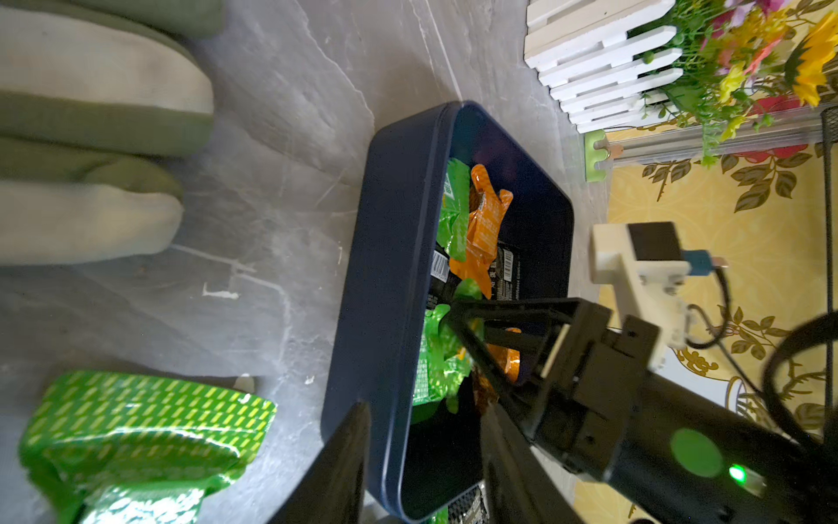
Would a sideways shift to the camera's left take the gripper toward or away from the bright green packet at (132,444)? Answer: toward
From the camera's own point of view, is the bright green packet at (132,444) toward its right or left? Answer: left
